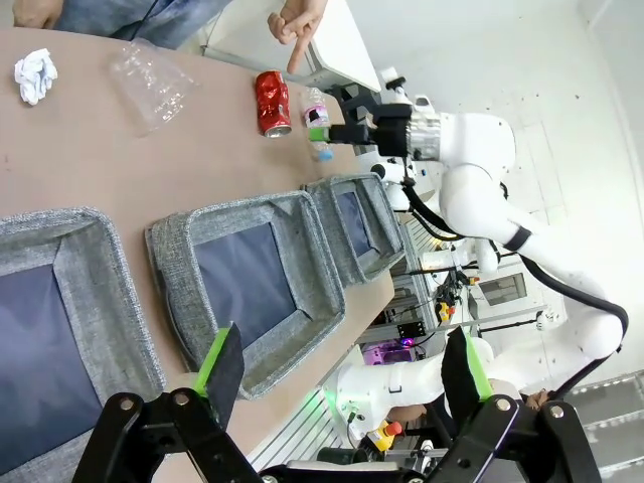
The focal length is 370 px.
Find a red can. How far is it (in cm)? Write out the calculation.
Location: (272, 90)
Edges: (257, 105), (288, 102)
Size in the image = sqrt((288 - 257)^2 + (105 - 102)^2) = 31 px
Physical size: about 5.6 cm
Depth = focal length * physical size / size in the image = 370 * 5.6 / 31 = 66.8 cm
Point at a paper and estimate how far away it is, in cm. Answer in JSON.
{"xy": [34, 72], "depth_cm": 25.2}
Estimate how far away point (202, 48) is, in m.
1.54
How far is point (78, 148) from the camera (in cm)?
32.9
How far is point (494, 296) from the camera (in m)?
2.80
